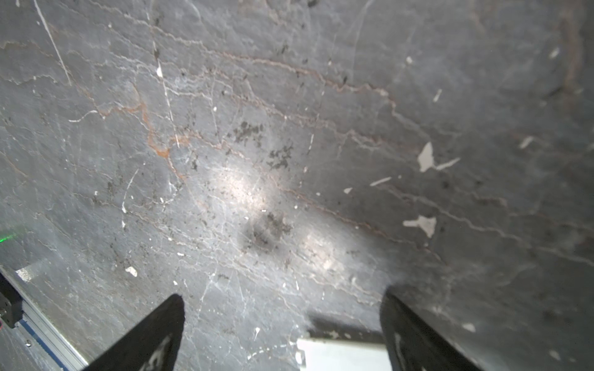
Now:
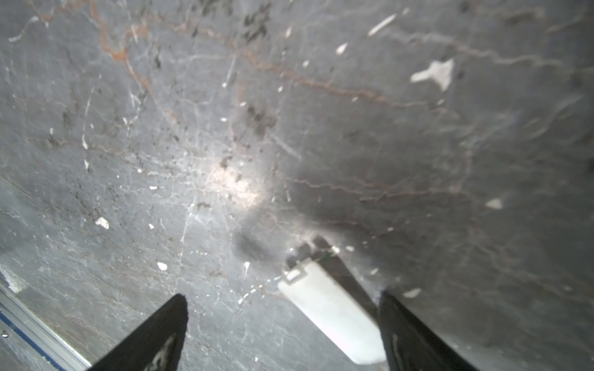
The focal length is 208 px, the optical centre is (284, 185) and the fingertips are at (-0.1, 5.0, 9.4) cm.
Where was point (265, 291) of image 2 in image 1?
[271, 354]
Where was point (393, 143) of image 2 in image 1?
[387, 266]
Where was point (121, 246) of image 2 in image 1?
[146, 292]
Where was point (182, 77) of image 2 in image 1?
[215, 180]
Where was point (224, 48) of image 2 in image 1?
[251, 168]
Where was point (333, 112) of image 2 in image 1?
[338, 232]
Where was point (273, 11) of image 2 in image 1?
[293, 153]
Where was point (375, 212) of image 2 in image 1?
[370, 313]
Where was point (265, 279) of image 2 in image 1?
[272, 345]
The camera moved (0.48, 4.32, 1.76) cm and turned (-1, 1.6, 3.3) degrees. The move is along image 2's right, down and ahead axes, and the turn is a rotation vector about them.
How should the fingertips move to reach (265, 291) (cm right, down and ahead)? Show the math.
Match in image 1: (271, 354)
Lens distortion: small, but non-square pixels can throw off triangulation
Depth by eye: about 11.6 cm
Right of the camera: about -1.1 cm
Down from the camera: about 5.5 cm
Offset = (right, down, depth) - fingertips = (-1.1, 5.5, 11.6) - (-0.1, 5.0, 9.4) = (-1.0, 0.5, 2.2) cm
Between the fingers? no
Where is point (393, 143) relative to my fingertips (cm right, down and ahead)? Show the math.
Match in image 1: (387, 266)
Lens distortion: small
Without the rotation = (387, 266) rotated by (1, -1.6, -3.3) degrees = (384, 255)
Shift in y = 255 - 143 = 112 px
Pixels from centre = 255 - 185 = 70 px
Depth = (focal length * move down - pixels from centre * move ahead) / shift = (208 * 4.32 - 70 * 1.76) / 112 = (898.56 - 123.2) / 112 = 775.36 / 112 = 6.9 cm
Right of the camera = (x - centre x) * depth / focal length = (393 - 284) * 6.9 / 208 = 3.6 cm
Down from the camera = (y - centre y) * depth / focal length = (143 - 185) * 6.9 / 208 = -1.4 cm
Offset = (right, down, depth) - fingertips = (3.6, -1.4, 6.9) - (-0.1, 5.0, 9.4) = (3.7, -6.4, -2.5) cm
Between the fingers? no
